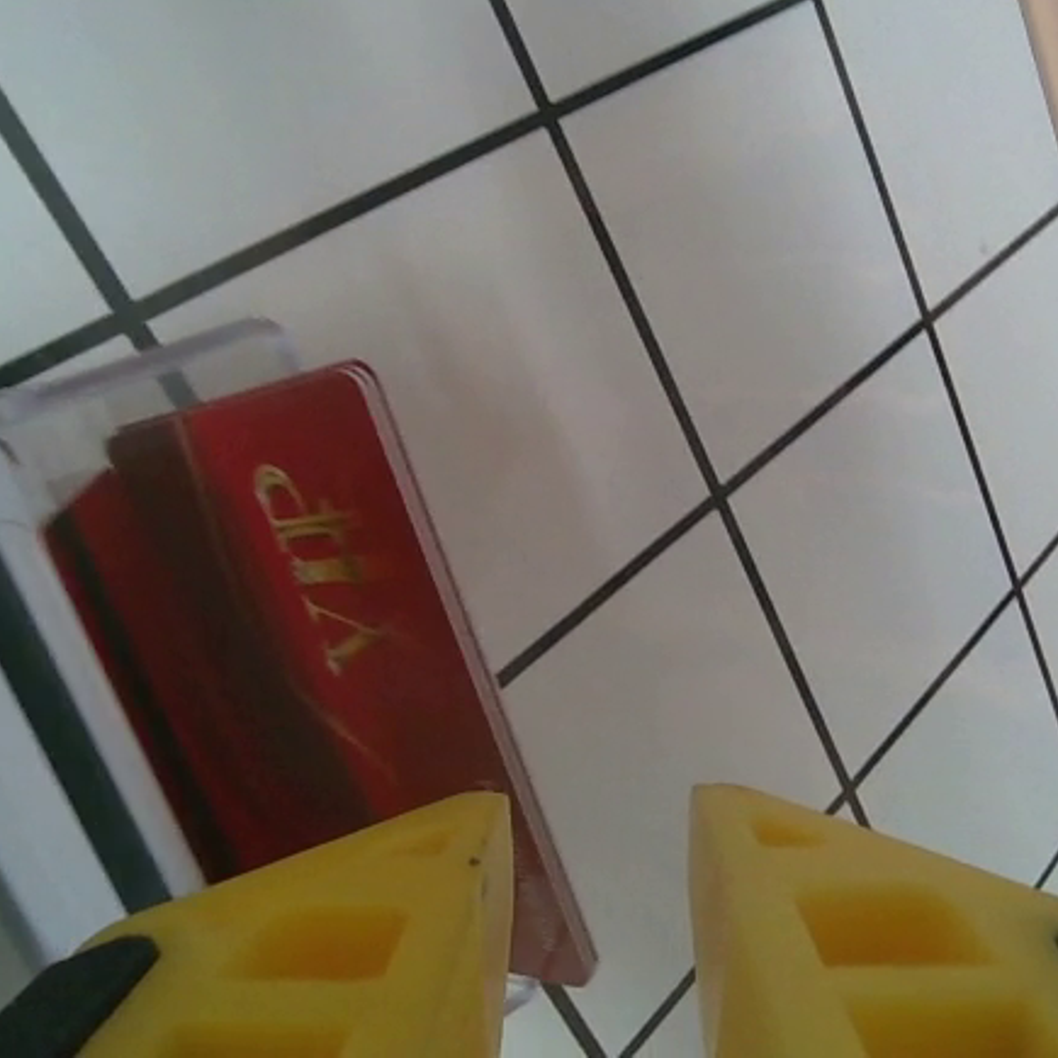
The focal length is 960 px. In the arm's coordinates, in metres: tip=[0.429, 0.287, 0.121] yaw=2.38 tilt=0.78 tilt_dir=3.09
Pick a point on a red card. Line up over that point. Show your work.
Red card: at (290, 645)
Where the gripper would land: (446, 770)
Offset right in the picture: about -0.011 m
Offset up in the picture: about 0.014 m
Picture right, in the arm's axes = (cos(yaw), sin(yaw)) = (cos(2.38), sin(2.38)) = (-0.724, 0.690)
Picture up, in the arm's axes = (-sin(yaw), cos(yaw)) = (-0.690, -0.724)
Move = offset right * picture right + offset up * picture up = -0.011 * (-0.724, 0.690) + 0.014 * (-0.690, -0.724) = (-0.002, -0.018) m
New position = tip + move = (0.429, 0.287) + (-0.002, -0.018) = (0.427, 0.269) m
Length of the move = sqrt((-0.002)^2 + (-0.018)^2) = 0.018 m
Lined up to begin with (within 0.02 m)? 0.018 < 0.02, so yes
